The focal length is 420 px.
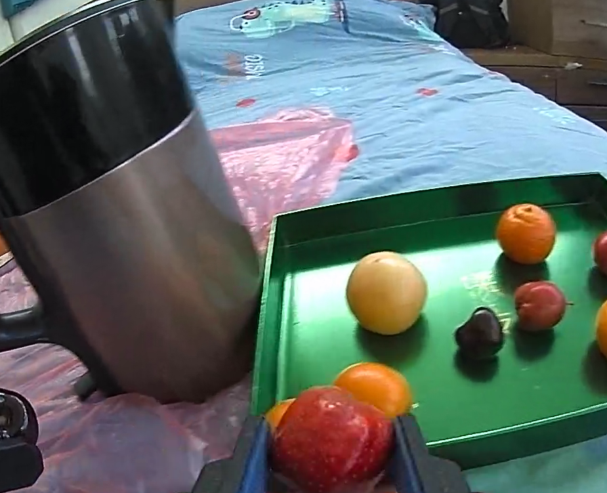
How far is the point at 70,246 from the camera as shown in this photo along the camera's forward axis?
18.6cm

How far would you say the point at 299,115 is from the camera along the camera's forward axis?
0.649 m

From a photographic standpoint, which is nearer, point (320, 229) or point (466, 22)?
point (320, 229)

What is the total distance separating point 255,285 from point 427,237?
14.5 centimetres

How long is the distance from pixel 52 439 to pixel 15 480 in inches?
6.38

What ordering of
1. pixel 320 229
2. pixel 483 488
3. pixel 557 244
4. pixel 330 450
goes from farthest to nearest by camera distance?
pixel 320 229 → pixel 557 244 → pixel 483 488 → pixel 330 450

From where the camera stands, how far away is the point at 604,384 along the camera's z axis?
0.180 m

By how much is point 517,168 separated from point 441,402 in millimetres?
290

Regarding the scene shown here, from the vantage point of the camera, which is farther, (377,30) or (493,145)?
(377,30)

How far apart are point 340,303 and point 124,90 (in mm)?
194

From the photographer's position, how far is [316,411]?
0.338ft

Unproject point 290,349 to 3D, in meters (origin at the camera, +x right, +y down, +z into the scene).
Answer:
(-0.009, 0.066, 0.263)

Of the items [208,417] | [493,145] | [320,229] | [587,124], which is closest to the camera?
[208,417]

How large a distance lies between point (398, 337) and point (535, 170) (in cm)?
26.1

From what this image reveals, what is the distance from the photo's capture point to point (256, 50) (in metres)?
1.134

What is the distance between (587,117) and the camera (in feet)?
4.533

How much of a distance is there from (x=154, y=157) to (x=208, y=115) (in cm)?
67.6

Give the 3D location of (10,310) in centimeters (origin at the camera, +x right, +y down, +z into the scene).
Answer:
(-33.8, 5.7, 39.0)

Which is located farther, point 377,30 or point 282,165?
point 377,30

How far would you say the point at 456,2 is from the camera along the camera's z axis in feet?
4.468

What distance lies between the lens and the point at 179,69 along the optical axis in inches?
8.00

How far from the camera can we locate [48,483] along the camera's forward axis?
0.648ft

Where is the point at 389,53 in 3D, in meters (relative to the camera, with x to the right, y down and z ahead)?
(0.222, -0.535, 1.041)
